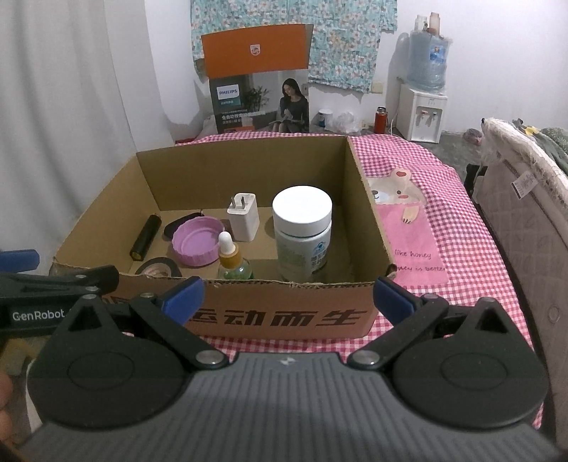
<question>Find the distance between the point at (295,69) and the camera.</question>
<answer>About 0.99 meters.</answer>
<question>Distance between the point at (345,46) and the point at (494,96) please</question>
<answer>It comes to 1.19 meters.</answer>
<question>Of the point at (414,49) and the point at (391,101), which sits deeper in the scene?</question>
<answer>The point at (391,101) is farther.</answer>
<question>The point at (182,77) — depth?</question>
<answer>Close to 1.33 meters.</answer>
